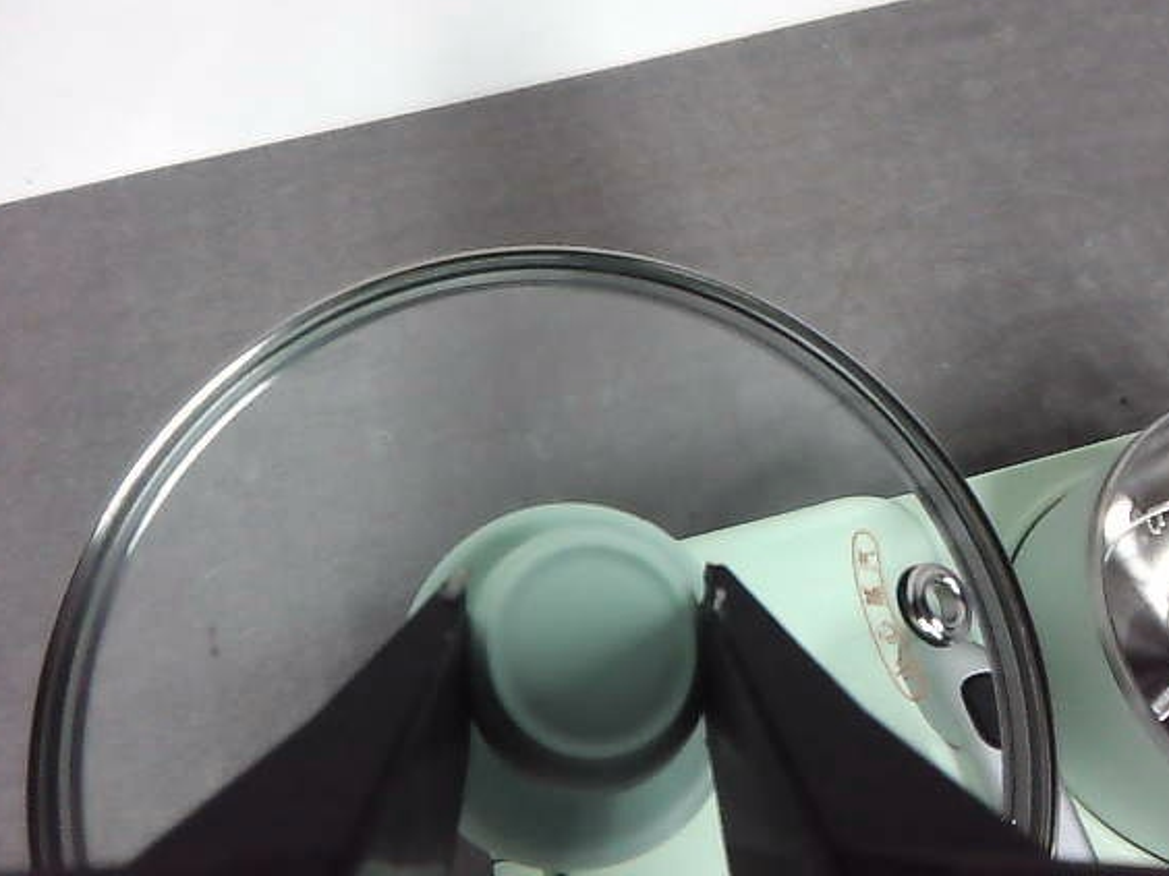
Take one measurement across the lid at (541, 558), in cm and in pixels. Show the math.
Real span: about 14.9 cm
Endpoints: (83, 558), (1004, 558)
Span in the image = 1004 - 83 = 921 px
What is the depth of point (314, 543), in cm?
45.5
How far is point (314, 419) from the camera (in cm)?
46.7
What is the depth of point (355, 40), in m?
0.515
